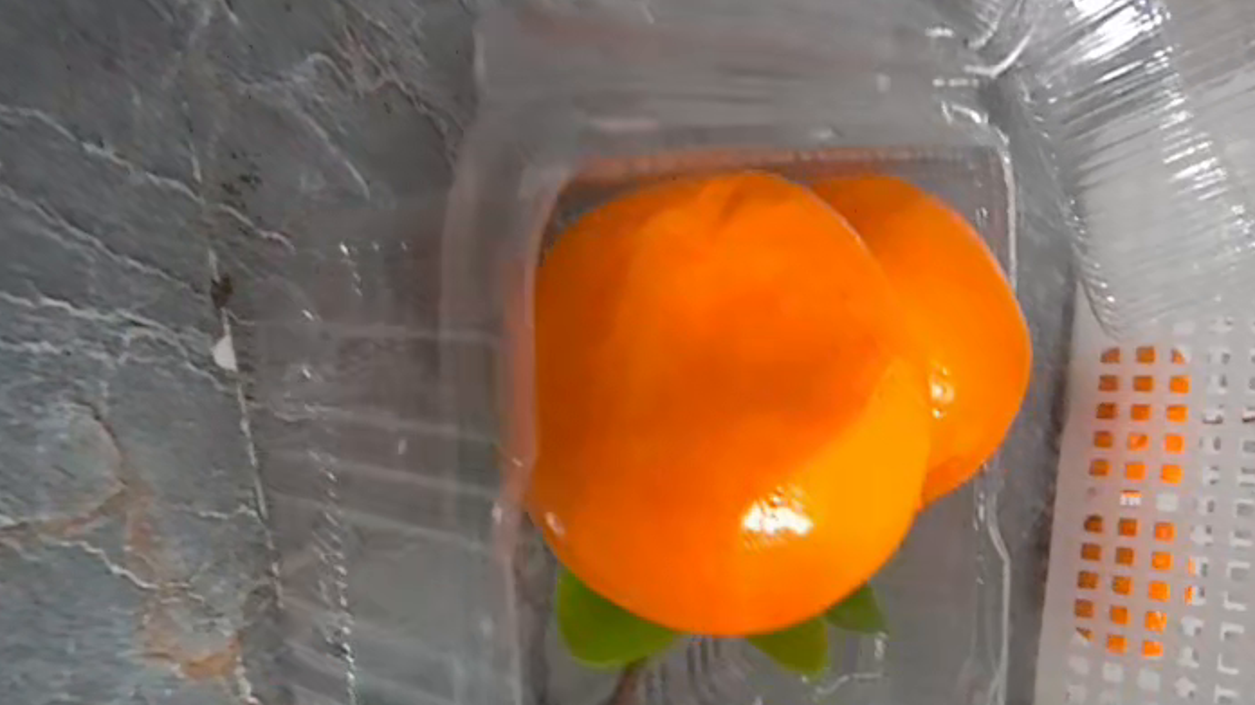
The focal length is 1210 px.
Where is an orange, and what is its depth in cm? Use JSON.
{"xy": [727, 478], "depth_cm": 16.3}
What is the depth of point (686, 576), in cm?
16.8
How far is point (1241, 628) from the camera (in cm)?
42.6
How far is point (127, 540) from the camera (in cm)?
15.5
